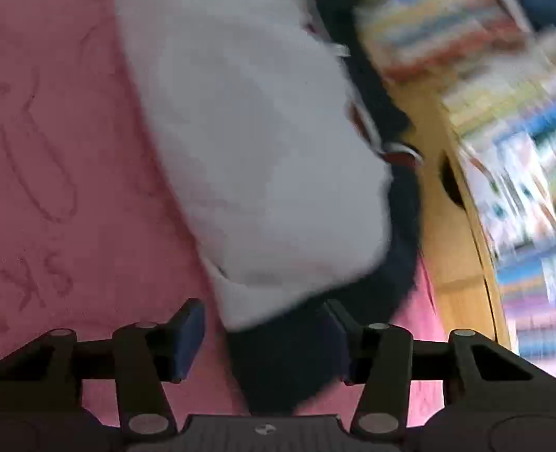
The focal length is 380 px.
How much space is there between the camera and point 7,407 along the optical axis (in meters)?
0.05

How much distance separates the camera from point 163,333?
3.79 inches

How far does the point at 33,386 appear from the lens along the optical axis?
59 millimetres

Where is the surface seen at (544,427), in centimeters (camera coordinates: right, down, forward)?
(4.6, 3.4, 4.8)

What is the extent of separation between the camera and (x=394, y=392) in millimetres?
67

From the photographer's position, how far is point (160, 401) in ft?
0.21

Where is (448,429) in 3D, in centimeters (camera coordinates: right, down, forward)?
(2.8, 3.3, 5.3)

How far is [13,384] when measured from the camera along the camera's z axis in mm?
58

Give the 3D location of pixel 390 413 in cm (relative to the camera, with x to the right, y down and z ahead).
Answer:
(2.0, 3.2, 6.0)

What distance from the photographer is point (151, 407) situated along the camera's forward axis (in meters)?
0.06

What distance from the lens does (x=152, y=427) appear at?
55 mm

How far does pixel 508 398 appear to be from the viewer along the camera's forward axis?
59mm
